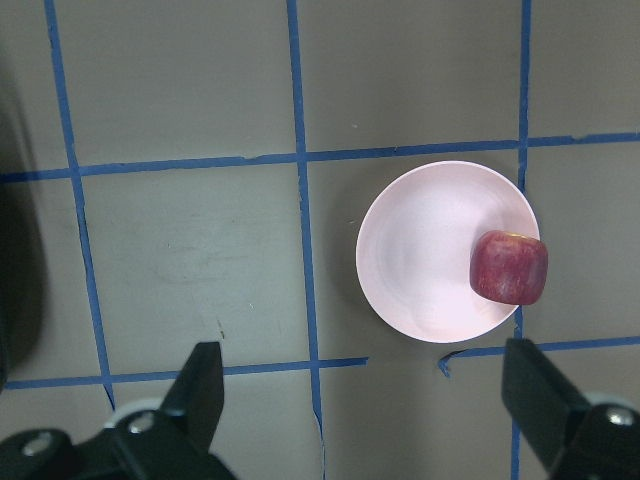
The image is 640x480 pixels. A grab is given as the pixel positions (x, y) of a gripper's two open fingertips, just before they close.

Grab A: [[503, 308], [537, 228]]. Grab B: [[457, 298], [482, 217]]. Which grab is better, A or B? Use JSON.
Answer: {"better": "A", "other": "slips"}

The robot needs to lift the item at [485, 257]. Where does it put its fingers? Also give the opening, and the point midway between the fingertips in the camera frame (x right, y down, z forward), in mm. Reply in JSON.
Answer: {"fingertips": [[464, 260], [548, 271]], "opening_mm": 89, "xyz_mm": [182, 28, 476]}

